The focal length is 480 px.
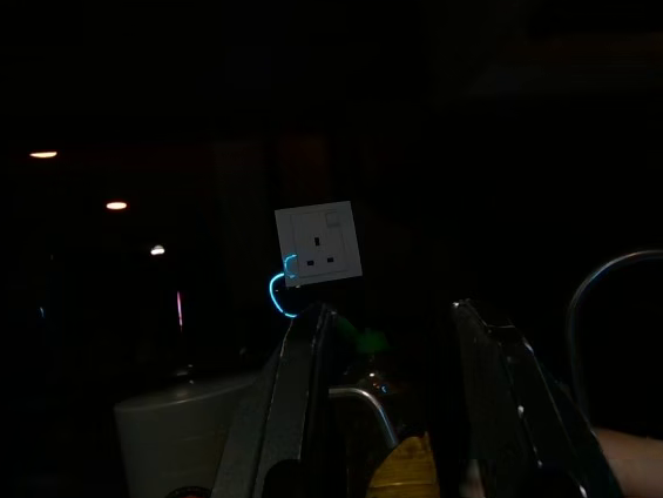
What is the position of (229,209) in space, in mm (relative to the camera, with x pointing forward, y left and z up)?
(520, 110, 43)

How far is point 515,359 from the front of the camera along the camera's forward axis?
0.079 m

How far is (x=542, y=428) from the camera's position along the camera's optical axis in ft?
0.220

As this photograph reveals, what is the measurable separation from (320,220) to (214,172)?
0.423ft

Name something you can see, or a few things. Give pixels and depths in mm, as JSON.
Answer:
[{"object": "grey jug", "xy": [188, 465], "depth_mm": 344}, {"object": "wall socket", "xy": [317, 244], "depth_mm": 519}]

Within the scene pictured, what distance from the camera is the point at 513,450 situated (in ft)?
0.232

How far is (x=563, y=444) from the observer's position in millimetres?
65

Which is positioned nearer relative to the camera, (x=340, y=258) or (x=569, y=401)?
(x=569, y=401)

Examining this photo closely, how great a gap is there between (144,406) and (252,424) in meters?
0.326

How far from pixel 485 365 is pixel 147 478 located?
34.4 centimetres

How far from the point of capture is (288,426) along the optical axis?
71 mm

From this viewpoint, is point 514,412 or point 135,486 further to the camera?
point 135,486

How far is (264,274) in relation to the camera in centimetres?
51.3

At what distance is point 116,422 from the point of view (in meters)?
0.371

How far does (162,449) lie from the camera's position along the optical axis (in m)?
0.348

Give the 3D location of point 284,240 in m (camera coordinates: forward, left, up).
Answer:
(0.515, 0.050, 0.010)

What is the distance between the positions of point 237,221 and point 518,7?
1.117ft

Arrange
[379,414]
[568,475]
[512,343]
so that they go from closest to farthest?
[568,475] → [512,343] → [379,414]
